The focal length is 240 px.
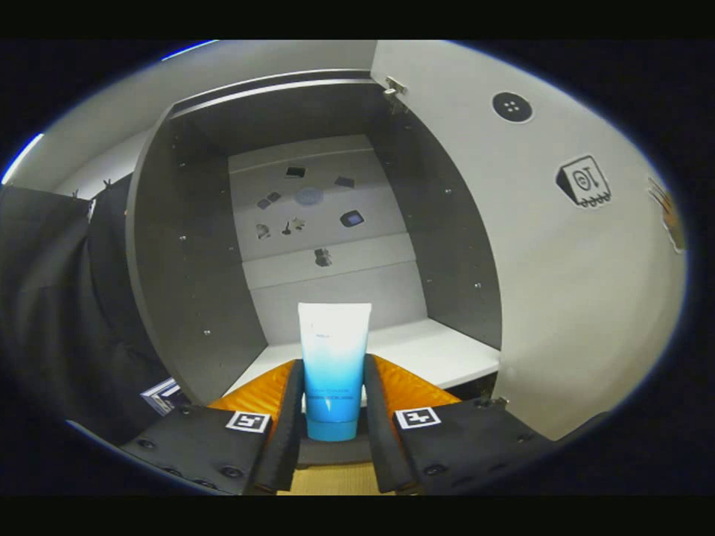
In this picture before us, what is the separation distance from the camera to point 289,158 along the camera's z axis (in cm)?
63.2

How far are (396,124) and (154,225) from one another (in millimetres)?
507

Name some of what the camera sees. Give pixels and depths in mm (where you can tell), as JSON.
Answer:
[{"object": "cabinet door", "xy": [564, 282]}, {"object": "hinge", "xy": [395, 88]}, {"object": "open cabinet", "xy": [185, 261], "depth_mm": 284}]

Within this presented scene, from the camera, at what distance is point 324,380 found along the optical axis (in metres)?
0.129

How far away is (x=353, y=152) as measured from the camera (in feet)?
2.143

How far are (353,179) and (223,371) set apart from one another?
604 mm

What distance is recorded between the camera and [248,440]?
5.7cm

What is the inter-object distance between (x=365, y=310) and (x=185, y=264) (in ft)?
0.927

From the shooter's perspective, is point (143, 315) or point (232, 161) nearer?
point (143, 315)

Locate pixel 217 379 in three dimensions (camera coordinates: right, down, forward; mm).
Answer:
(-177, 164, 244)

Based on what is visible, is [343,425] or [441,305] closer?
[343,425]

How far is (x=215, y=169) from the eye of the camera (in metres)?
0.500

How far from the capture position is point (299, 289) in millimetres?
584

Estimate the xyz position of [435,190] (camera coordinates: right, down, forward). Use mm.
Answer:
(141, -157, 402)

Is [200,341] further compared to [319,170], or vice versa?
[319,170]

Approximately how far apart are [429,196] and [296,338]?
0.474m

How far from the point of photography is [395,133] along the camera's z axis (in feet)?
1.543

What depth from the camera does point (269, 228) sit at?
0.599 m
